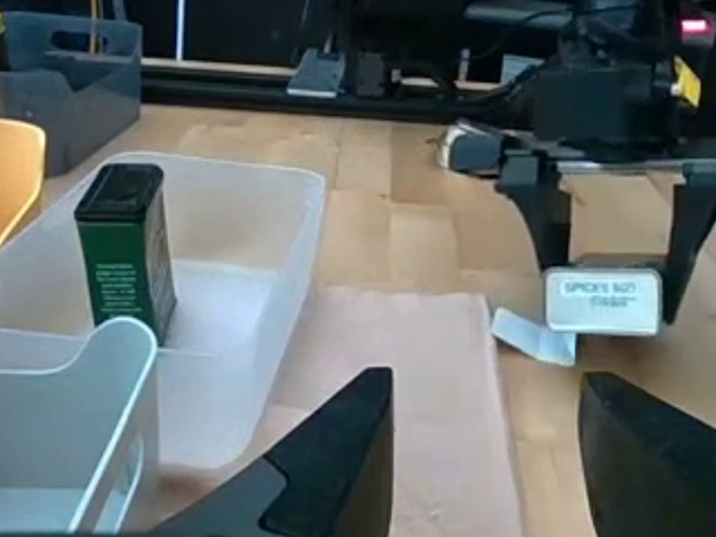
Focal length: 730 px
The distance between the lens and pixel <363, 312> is 428 mm.
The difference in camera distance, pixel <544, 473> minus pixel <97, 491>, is 125 mm.
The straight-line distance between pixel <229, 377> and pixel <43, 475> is 83 mm.
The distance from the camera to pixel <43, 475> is 289 mm.
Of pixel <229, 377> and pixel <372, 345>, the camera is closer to pixel <229, 377>.
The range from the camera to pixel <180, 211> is 450 mm.
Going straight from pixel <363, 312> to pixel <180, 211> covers 129 mm.
